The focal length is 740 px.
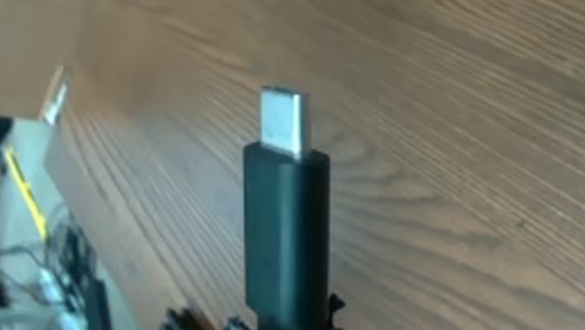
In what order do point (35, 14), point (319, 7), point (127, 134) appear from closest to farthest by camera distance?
point (319, 7) → point (127, 134) → point (35, 14)

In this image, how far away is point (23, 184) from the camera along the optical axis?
127.05 inches

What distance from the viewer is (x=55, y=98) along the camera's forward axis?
2.983 feet

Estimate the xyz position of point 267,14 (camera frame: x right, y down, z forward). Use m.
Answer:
(-0.020, -0.120, 0.578)

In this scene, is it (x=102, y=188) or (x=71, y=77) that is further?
(x=71, y=77)

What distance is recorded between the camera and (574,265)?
13.94 inches

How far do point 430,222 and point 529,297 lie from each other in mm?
75

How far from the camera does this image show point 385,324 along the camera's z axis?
0.445 m

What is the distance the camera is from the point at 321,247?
0.089 meters

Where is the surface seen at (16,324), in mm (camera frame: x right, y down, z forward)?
(-1131, 648, 3089)

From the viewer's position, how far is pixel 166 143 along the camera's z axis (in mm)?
684

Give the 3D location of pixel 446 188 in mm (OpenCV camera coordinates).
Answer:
(88, 13, 420)

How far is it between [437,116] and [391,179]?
5.0 centimetres

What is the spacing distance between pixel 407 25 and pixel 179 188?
28.4cm

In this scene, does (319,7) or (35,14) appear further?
(35,14)

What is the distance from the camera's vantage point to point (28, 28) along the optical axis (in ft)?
2.788

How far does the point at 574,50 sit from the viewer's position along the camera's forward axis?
363 millimetres

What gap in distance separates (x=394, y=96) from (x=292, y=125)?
382 mm

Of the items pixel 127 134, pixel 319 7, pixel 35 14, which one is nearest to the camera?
pixel 319 7

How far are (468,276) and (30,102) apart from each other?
65.7cm

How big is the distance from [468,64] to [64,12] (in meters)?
0.598

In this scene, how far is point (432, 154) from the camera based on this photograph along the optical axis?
1.410 feet
